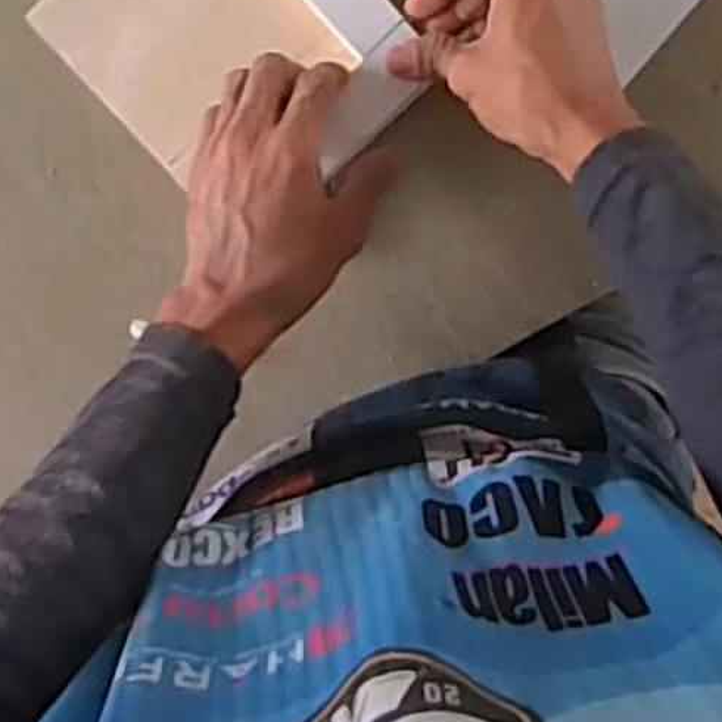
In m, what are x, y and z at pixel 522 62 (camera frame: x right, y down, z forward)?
(0.074, -0.137, 0.489)

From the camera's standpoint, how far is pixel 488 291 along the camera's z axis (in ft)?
2.016

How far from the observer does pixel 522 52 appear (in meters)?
0.490

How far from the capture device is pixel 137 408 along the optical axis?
0.480 meters

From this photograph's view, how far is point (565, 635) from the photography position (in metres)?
0.388

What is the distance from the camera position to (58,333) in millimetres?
622

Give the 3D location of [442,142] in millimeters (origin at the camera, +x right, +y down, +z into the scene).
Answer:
(45, -121, 591)

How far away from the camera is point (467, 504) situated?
1.523 ft

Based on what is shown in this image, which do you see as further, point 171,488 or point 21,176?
point 21,176

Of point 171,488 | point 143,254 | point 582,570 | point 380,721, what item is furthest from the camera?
point 143,254

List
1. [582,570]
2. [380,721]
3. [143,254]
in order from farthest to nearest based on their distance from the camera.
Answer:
[143,254], [582,570], [380,721]

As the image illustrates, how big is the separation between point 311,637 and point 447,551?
0.213 feet

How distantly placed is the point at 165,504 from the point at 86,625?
6.3 cm

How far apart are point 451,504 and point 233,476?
0.487ft

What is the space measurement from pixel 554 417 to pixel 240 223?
183 millimetres

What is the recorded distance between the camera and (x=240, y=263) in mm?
503

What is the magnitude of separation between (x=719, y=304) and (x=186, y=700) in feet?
0.869

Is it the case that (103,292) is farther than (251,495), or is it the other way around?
(103,292)

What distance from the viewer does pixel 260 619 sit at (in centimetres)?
43.5

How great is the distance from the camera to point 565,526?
1.479ft

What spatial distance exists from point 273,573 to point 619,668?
0.154 m

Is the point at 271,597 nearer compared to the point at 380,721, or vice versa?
the point at 380,721

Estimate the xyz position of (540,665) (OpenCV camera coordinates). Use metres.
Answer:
(0.060, 0.102, 0.368)
